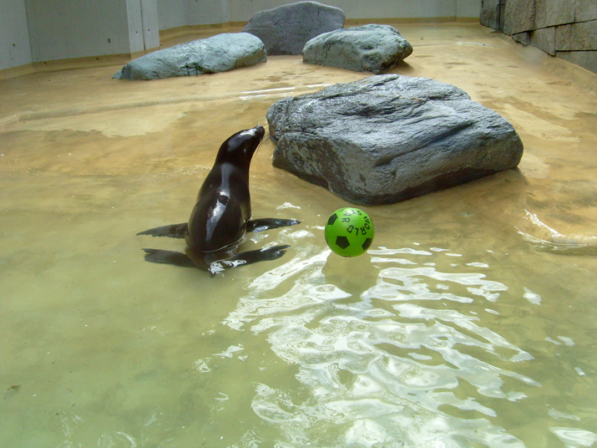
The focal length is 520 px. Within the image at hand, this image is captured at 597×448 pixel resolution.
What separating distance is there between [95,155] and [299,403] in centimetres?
419

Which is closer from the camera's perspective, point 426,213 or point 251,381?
point 251,381

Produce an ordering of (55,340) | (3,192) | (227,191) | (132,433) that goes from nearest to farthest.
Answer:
(132,433) < (55,340) < (227,191) < (3,192)

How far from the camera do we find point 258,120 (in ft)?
19.9

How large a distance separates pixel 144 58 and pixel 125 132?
3.66 meters

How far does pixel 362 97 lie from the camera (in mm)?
4777

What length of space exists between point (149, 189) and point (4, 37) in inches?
294

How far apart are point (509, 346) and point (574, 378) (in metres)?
0.30

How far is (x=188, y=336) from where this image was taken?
2.55 m

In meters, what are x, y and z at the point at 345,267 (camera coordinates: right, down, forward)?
(0.28, 0.27, 3.18)

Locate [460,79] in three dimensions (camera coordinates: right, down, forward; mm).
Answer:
(2331, -2073, 7518)

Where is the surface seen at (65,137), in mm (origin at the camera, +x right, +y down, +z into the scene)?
(-2667, -990, 6015)

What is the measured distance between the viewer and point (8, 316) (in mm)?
2765

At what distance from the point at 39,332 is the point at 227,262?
3.57 ft

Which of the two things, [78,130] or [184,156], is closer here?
[184,156]

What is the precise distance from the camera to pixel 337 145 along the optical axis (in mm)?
4283

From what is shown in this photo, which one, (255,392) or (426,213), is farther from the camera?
(426,213)

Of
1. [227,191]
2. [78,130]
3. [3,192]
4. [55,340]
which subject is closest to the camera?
[55,340]

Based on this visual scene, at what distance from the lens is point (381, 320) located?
2.61 meters

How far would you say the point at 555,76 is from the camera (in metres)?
7.84

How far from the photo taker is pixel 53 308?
9.26 feet

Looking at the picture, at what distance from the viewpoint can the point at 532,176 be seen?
174 inches

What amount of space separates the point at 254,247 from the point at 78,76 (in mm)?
7991
